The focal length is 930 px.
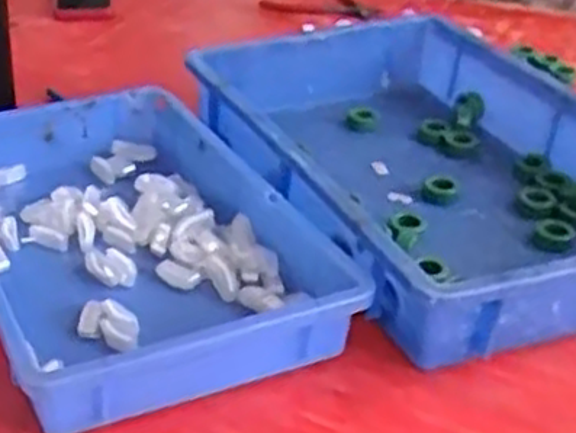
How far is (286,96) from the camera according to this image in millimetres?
1011

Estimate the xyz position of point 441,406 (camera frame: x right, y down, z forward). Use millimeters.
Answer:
(99, 126, 644)

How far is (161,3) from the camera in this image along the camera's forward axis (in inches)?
50.78

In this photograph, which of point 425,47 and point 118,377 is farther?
point 425,47

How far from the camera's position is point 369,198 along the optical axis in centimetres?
85.2

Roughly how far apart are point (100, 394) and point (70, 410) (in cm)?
2.2

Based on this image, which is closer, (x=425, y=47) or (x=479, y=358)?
(x=479, y=358)

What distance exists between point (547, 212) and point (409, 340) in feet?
0.80

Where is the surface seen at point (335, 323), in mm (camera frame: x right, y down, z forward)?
(30, 70, 621)

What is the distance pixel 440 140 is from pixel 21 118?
401mm

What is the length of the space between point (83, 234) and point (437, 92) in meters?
0.48

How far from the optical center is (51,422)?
0.56m

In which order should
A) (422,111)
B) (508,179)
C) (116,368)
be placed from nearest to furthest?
(116,368) → (508,179) → (422,111)

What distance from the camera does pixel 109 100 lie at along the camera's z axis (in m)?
0.86

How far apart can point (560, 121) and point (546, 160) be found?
0.04 meters

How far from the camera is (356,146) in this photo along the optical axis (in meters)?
0.94

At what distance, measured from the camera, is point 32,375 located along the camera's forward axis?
1.768 ft

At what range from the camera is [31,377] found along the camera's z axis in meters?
0.54

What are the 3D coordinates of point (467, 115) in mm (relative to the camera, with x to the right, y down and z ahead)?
(169, -97, 961)

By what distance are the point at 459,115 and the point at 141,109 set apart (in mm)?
305

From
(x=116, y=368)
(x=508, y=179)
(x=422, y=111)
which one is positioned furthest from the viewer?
(x=422, y=111)

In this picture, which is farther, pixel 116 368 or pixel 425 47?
pixel 425 47

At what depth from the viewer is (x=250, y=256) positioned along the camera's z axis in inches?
27.92
